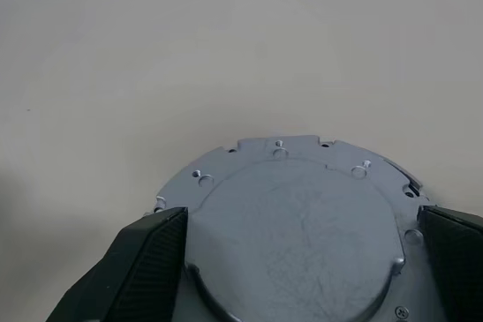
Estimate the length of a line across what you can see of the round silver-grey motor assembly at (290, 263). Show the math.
Real span ~ 6.2 cm
Opposite edges: (185, 263), (428, 263)
Span in the image = 428 - 185 = 243 px
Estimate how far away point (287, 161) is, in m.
0.108
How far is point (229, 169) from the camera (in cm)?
11.1
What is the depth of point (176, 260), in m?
0.087
